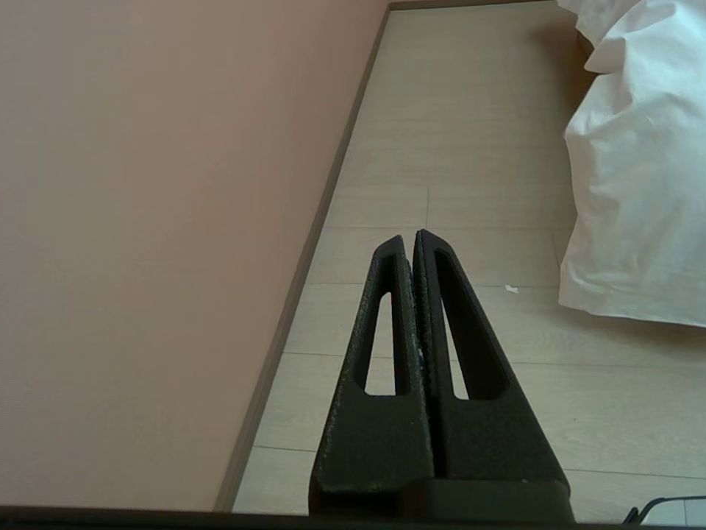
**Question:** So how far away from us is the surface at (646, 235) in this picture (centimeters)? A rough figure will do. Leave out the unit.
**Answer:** 69

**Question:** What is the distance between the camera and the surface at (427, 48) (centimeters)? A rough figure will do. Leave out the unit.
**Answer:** 217

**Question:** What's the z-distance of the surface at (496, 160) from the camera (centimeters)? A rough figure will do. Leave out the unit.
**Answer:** 139

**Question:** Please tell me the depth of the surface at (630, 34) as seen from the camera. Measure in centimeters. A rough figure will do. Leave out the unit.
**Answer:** 62

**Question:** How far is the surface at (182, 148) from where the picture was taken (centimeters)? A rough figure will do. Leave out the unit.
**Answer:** 60

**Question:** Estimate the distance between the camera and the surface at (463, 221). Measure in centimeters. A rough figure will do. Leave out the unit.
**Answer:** 119

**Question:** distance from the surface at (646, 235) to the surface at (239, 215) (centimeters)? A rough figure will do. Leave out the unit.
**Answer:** 62

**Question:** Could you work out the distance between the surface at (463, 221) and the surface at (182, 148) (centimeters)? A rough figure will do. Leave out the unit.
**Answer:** 77

